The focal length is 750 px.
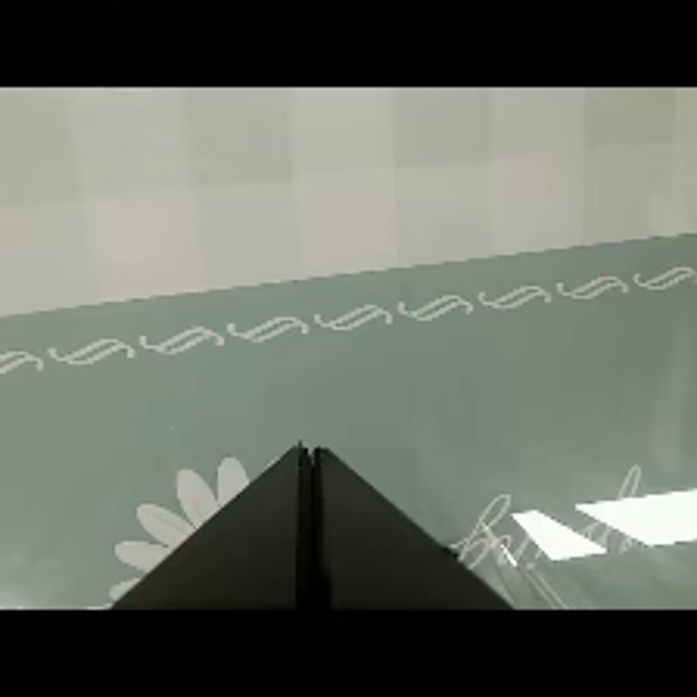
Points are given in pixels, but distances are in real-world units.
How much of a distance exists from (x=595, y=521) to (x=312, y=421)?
14.8 cm

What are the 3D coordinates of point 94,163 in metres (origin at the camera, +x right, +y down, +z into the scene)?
(-0.084, -0.072, 0.272)

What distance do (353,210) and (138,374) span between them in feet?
0.35

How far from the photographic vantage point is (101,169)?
27.3 cm

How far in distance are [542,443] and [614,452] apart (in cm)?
3.7

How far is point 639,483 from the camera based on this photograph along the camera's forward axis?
13.87 inches

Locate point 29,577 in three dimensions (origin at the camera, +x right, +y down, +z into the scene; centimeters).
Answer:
(-12.3, 9.1, 31.2)

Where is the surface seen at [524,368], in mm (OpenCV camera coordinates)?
(87, 4, 325)

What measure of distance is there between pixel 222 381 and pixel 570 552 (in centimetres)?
18.7

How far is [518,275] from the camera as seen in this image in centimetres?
31.3

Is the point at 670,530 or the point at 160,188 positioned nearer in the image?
the point at 160,188

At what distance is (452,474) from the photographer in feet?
1.09

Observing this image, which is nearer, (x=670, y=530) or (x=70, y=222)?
(x=70, y=222)

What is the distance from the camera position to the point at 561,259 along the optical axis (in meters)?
0.31

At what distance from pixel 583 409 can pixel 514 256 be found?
7.9 cm

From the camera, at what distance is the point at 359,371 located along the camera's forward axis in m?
0.31

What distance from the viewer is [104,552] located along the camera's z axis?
1.031 ft

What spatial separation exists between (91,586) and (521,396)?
20.2 cm

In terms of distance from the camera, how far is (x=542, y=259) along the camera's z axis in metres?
0.31

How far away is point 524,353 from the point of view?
1.061 feet
